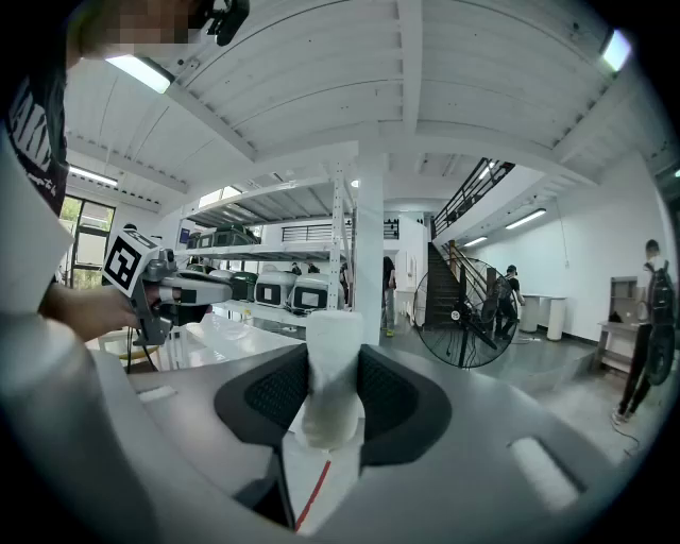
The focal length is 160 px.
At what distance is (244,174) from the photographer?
190.9cm

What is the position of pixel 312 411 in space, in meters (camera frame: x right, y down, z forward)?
(-0.019, 0.103, 0.092)

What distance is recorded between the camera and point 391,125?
4.227 ft

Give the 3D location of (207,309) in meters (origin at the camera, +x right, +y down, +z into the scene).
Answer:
(-0.218, 0.068, 0.218)

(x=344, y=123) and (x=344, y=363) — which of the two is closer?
(x=344, y=363)

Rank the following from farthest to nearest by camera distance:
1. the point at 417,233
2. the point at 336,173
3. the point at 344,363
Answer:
the point at 417,233 > the point at 336,173 > the point at 344,363

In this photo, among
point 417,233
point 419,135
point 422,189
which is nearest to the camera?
point 419,135

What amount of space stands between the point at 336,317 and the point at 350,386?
0.053 m

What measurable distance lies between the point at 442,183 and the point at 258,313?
7.552 m

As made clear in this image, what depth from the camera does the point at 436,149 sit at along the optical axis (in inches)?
50.02

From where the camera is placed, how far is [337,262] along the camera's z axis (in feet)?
2.743

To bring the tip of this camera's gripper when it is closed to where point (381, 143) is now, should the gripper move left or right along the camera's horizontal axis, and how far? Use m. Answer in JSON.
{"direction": "right", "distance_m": 0.444}

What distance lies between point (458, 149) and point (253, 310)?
232.7cm

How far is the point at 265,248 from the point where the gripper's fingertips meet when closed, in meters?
0.984

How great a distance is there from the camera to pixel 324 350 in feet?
0.296

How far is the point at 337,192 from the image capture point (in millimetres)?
856

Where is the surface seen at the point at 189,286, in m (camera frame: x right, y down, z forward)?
(-0.202, 0.024, 0.170)

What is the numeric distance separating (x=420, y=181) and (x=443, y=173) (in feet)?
3.492

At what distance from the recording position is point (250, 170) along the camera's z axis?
5.995ft

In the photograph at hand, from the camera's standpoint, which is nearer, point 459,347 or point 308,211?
point 459,347

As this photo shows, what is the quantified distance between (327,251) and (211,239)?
1.219 m

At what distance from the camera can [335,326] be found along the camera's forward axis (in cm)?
9.2

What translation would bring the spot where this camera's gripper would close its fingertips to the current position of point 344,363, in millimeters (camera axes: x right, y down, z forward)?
(11, 8, -12)

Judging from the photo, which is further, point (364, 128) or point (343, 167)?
point (364, 128)

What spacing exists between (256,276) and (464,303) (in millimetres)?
1538

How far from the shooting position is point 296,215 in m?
1.541

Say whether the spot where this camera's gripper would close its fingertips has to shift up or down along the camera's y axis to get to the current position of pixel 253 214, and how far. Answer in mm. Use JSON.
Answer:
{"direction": "up", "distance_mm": 604}
